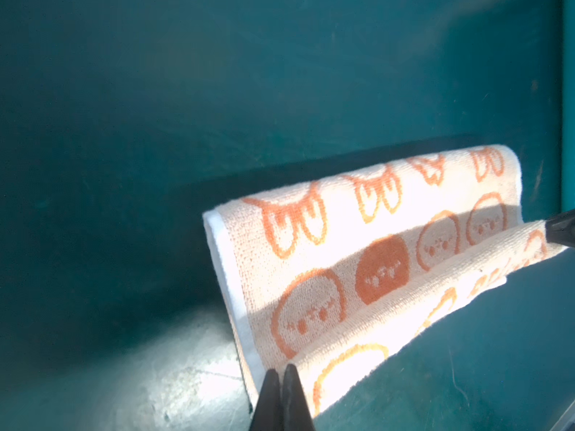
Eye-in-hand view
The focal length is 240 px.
the spot at pixel column 198, row 154 or the orange towel @ column 370, row 261 nearer to camera
the spot at pixel column 198, row 154
Find the distance between the spot at pixel column 199, row 109 and the camera.
4.7 inches
The spot at pixel column 325, row 94 or the spot at pixel column 133, row 107: which one is farther away from the camera?
the spot at pixel column 325, row 94
Give the depth of the spot at pixel column 40, row 276 relative to the camera.
3.7 inches
distance camera the spot at pixel column 499, row 171
8.1 inches
What's the z-distance of the spot at pixel column 303, row 223 from the camera?
5.0 inches
